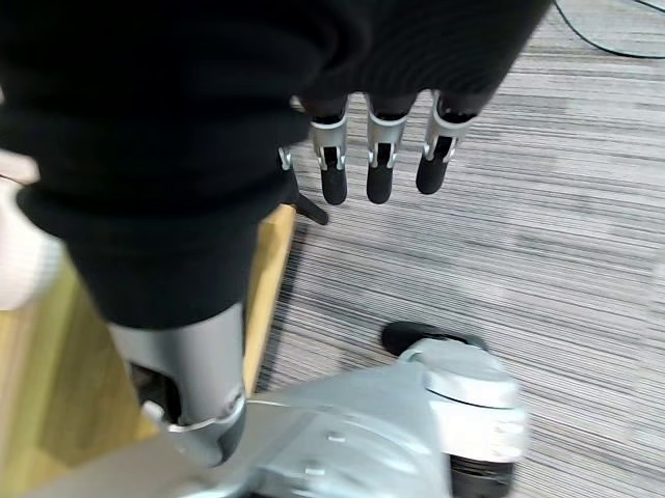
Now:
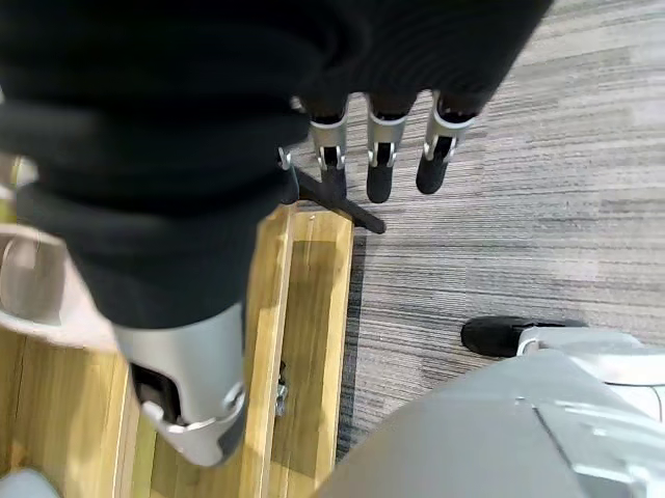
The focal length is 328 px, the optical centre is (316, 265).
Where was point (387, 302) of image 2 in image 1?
[318, 293]
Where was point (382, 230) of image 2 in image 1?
[325, 222]
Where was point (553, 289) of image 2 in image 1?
[464, 306]
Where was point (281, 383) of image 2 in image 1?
hidden
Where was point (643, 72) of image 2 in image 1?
[577, 125]
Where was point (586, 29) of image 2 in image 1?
[538, 74]
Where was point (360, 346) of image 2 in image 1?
[285, 330]
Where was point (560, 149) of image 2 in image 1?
[492, 181]
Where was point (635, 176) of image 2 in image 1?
[548, 217]
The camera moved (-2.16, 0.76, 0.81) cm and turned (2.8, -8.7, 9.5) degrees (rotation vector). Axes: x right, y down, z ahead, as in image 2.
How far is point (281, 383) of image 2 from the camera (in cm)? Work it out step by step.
Match in image 1: hidden, so can't triangulate
Depth: about 61.0 cm
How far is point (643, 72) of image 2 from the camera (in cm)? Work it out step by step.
Match in image 1: (577, 125)
Lens distortion: too large to triangulate
Depth: about 48.3 cm
